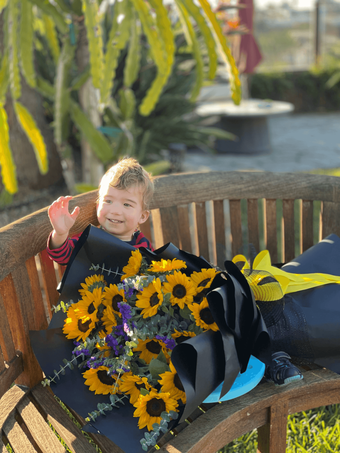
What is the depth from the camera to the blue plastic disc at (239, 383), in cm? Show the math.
Edge pixels: (203, 402), (253, 356)
Actual span across the view ≈ 18.4 cm
Span in pixels = √((253 - 203)² + (402 - 356)²) = 68 px
Focal length ≈ 430 px
Depth = focal length × actual span / span in pixels = 430 × 18.4 / 68 = 116.4 cm
